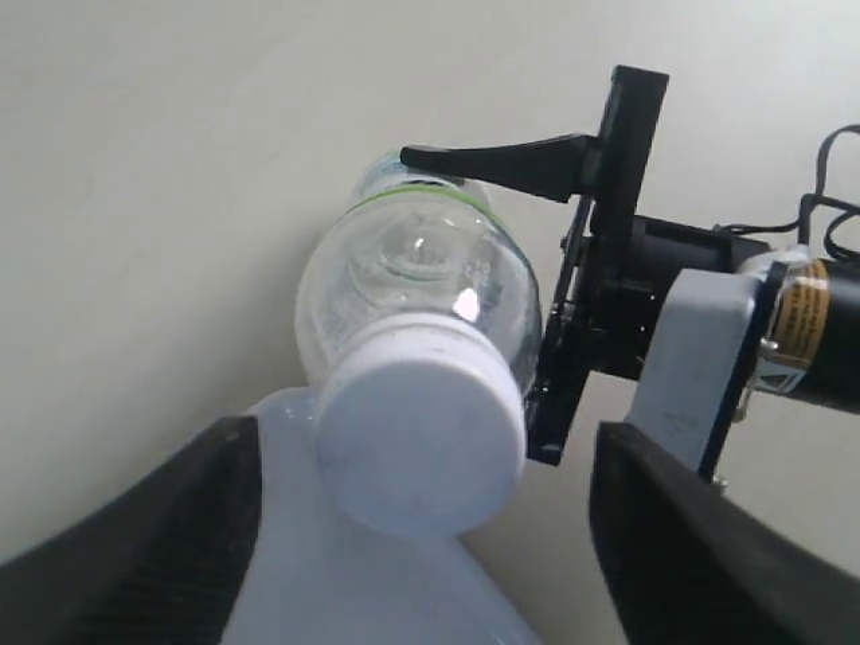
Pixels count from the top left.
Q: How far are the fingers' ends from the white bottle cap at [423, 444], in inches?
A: 0.3 inches
